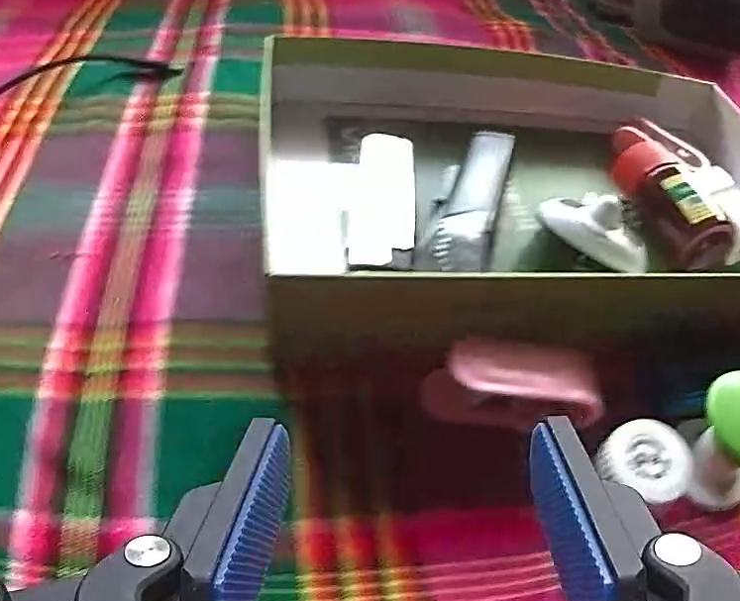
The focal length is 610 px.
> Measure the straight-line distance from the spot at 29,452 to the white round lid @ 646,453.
170 mm.
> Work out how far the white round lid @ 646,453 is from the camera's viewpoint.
151 mm.
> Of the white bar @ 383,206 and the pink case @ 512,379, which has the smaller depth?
The pink case.
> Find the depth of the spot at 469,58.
264 mm.
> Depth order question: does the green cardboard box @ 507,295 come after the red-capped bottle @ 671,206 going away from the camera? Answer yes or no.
No.
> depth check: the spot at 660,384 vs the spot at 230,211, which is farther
The spot at 230,211.
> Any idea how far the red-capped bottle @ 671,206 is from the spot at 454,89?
116 mm.
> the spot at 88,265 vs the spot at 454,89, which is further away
The spot at 454,89.
